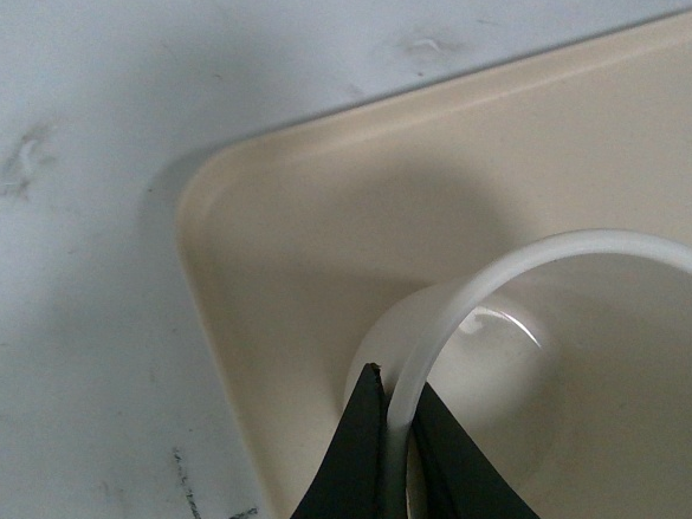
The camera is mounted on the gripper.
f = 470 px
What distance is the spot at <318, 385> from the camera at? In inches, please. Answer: Its depth is about 6.7 inches.
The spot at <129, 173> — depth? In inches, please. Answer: Maybe 7.0 inches.
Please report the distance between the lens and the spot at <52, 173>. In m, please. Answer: The camera is 0.175 metres from the spot at <52, 173>.
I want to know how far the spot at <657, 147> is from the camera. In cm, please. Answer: Close to 21.8 centimetres.
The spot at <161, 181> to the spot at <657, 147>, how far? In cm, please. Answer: It comes to 21.8 centimetres.
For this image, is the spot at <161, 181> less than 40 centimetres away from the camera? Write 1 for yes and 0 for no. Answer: 1
